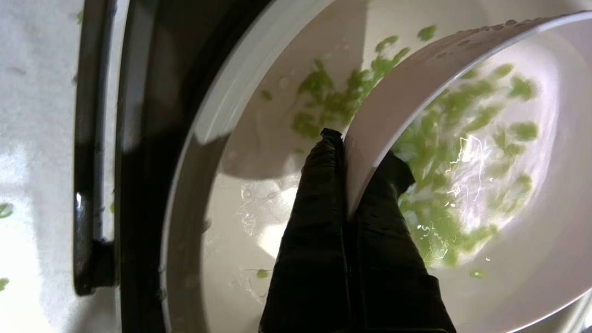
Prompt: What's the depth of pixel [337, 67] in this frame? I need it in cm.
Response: I'd estimate 24.0 cm.

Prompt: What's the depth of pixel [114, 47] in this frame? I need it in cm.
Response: I'd estimate 23.0 cm.

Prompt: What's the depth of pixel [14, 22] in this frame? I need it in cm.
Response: I'd estimate 20.9 cm.

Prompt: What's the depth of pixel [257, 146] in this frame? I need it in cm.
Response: I'd estimate 23.9 cm.

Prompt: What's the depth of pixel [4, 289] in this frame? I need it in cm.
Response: I'd estimate 23.0 cm.

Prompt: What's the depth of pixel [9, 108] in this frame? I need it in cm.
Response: I'd estimate 21.5 cm.

